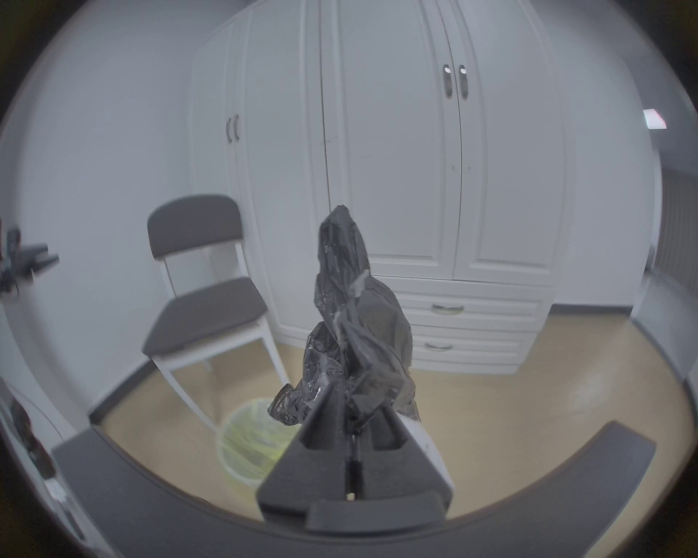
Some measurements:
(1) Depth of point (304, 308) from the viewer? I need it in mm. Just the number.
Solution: 809
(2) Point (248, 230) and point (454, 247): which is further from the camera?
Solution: point (248, 230)
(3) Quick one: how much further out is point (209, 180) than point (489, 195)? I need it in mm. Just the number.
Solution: 265
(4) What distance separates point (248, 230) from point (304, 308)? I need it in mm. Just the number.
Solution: 416
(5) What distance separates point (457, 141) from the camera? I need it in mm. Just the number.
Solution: 399
